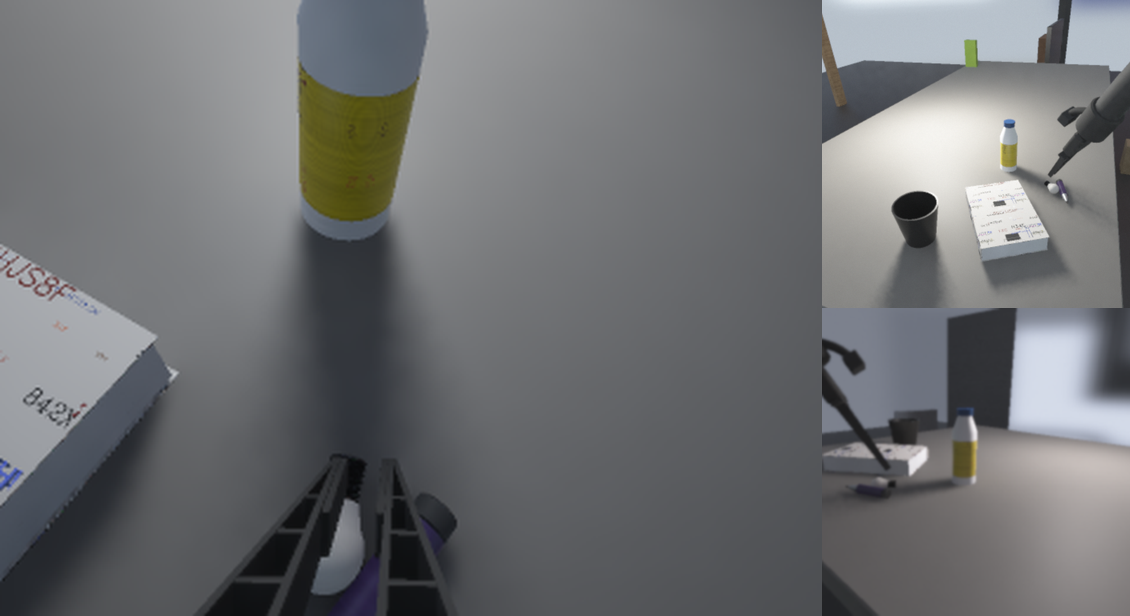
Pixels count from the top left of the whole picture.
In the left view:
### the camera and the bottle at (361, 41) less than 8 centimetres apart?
No

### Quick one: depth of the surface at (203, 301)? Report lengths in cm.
21.3 centimetres

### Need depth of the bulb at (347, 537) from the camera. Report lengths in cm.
16.0 centimetres

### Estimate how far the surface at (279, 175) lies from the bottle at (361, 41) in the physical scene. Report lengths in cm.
11.6 centimetres

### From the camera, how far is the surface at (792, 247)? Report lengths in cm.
29.6 centimetres

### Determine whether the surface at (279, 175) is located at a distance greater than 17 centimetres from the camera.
Yes

